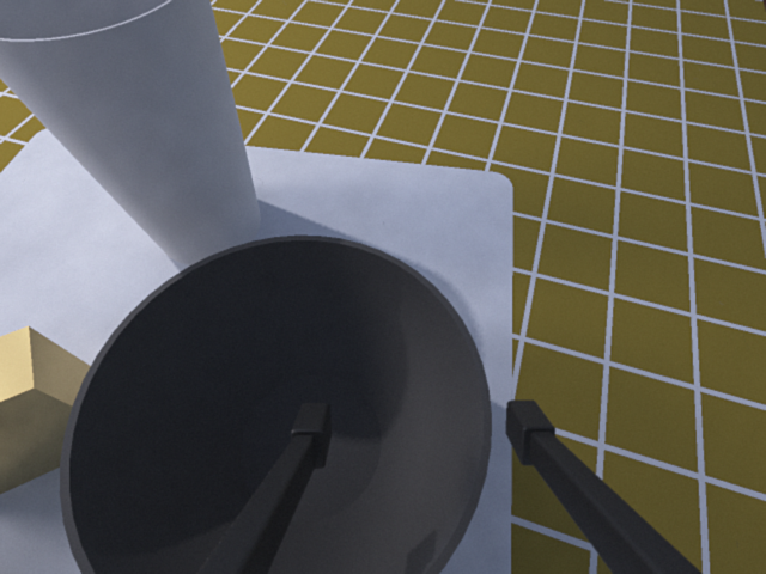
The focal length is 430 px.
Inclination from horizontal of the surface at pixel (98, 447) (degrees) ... 81°
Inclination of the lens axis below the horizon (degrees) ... 58°
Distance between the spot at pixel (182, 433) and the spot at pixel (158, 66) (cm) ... 16 cm
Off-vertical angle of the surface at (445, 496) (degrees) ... 21°
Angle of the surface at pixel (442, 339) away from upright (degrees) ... 12°
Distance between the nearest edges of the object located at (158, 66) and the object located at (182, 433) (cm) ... 5 cm
